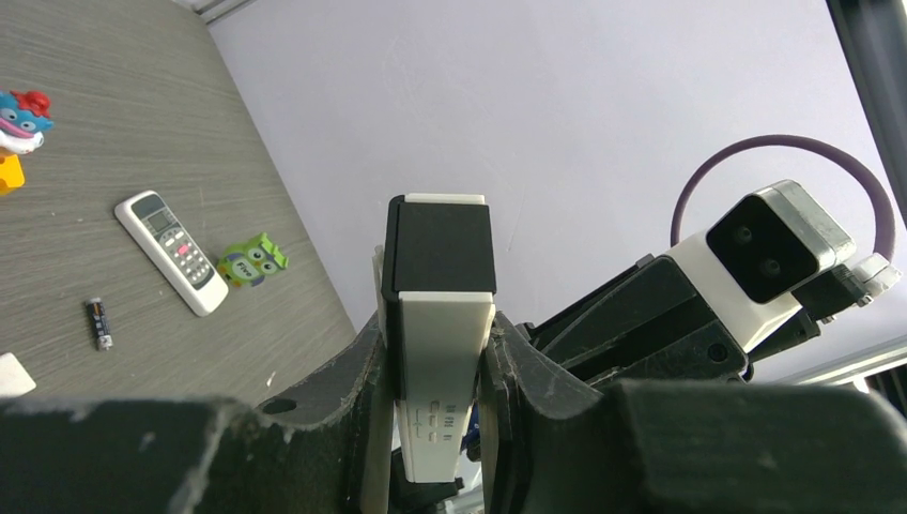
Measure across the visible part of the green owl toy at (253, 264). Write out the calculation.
Actual span ≈ 5.2 cm
Opposite edges: (241, 243), (262, 281)
Span in pixels = √((262 - 241)² + (281 - 243)²) = 43 px
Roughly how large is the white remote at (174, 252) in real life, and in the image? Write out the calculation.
Actual span ≈ 13.2 cm
Opposite edges: (131, 198), (217, 305)
Span in pixels = √((217 - 131)² + (305 - 198)²) = 137 px
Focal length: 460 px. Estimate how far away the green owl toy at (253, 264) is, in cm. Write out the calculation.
Depth = focal length × actual span / span in pixels = 460 × 5.2 / 43 = 55.6 cm
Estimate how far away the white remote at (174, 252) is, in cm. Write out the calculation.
Depth = focal length × actual span / span in pixels = 460 × 13.2 / 137 = 44.3 cm
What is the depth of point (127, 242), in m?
0.431
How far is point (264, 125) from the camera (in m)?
0.824
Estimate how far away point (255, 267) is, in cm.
54.3
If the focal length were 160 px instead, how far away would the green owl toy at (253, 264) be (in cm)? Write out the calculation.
Depth = focal length × actual span / span in pixels = 160 × 5.2 / 43 = 19.3 cm
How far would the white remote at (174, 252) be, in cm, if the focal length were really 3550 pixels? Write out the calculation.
Depth = focal length × actual span / span in pixels = 3550 × 13.2 / 137 = 342.0 cm
